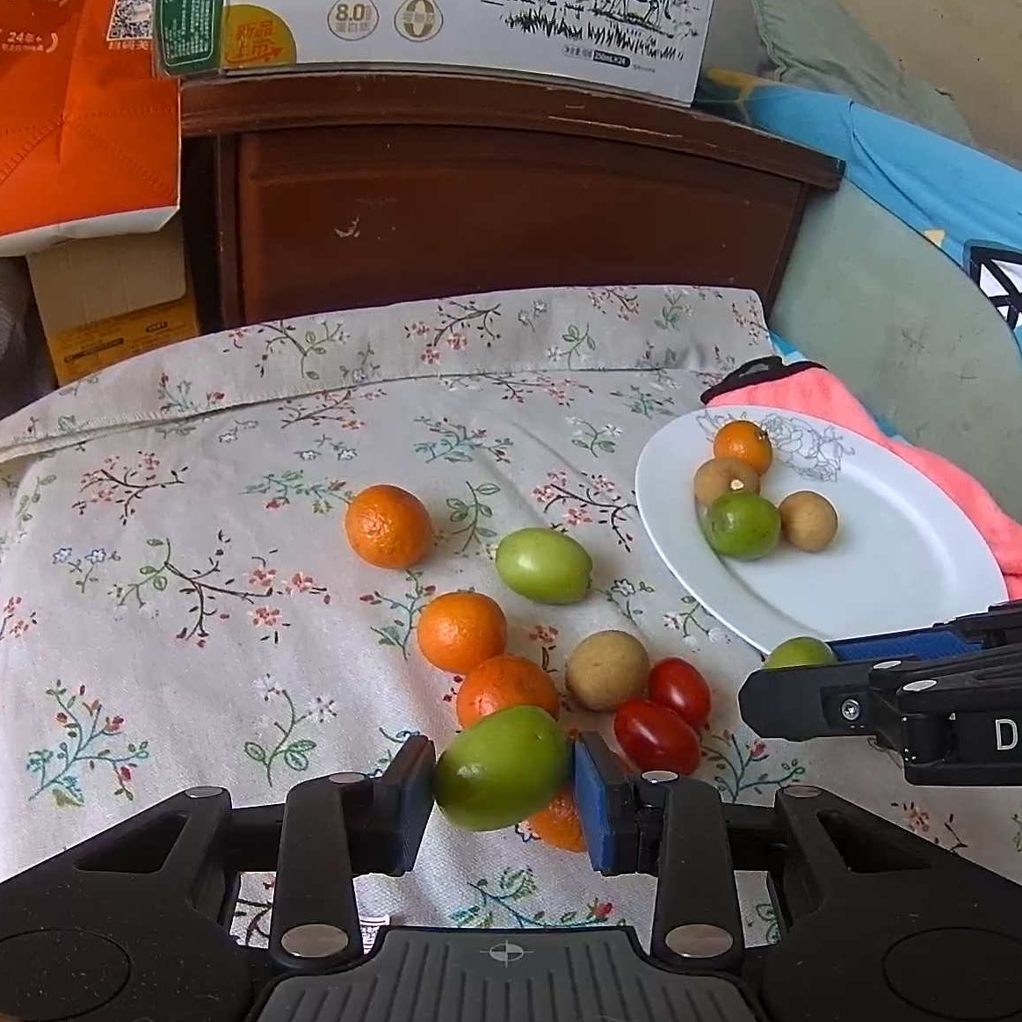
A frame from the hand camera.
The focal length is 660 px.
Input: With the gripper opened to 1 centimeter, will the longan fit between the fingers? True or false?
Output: False
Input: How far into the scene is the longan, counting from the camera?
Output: 20.8 centimeters
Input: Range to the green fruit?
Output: 13.7 centimeters
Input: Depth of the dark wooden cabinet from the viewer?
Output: 36.0 centimeters
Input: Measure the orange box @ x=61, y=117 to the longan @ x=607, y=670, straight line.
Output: 46.8 centimeters
